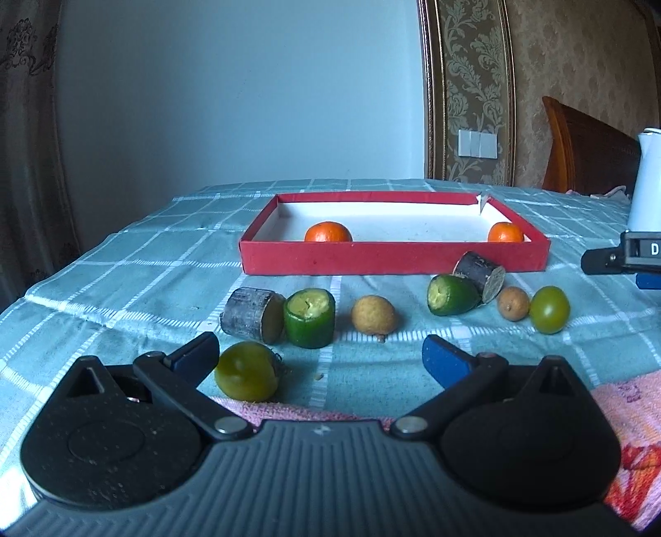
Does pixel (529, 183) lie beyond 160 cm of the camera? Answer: no
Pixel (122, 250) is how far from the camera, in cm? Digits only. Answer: 36.7
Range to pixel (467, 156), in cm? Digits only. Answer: 91.4
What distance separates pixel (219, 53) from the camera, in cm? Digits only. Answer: 74.2
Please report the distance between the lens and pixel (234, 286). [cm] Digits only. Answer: 27.0
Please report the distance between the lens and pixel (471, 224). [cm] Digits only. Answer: 39.2
